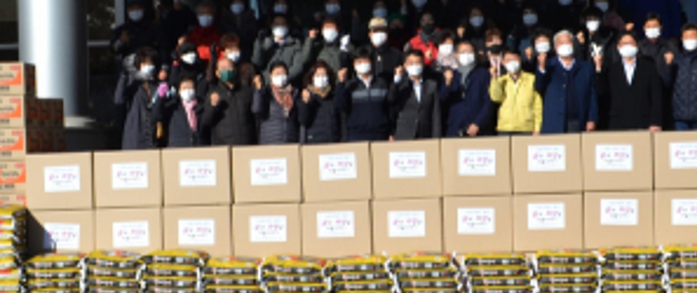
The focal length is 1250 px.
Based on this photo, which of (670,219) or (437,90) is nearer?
(670,219)

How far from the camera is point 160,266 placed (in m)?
9.75

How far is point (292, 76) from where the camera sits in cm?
1309

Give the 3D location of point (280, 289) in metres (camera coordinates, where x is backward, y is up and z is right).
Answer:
(-9.62, -1.09, -0.52)

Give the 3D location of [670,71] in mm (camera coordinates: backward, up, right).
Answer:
(-12128, 725, 3093)

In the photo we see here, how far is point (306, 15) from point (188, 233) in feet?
22.1

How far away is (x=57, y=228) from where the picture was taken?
10221 mm

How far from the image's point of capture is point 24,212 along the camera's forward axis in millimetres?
10179

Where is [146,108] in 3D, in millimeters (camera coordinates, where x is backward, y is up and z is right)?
(-12342, 371, -1996)

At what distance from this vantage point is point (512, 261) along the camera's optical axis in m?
9.67

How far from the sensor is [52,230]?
403 inches

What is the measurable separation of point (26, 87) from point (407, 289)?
3.79 metres

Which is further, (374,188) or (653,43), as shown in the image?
(653,43)

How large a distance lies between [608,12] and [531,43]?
39.6 inches

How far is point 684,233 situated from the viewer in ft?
32.6

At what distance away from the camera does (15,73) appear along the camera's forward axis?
34.9ft

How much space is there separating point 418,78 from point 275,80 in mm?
1341

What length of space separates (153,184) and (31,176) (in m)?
1.04

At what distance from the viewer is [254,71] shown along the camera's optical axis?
41.6 feet

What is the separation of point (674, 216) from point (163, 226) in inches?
161

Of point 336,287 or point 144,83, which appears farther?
point 144,83
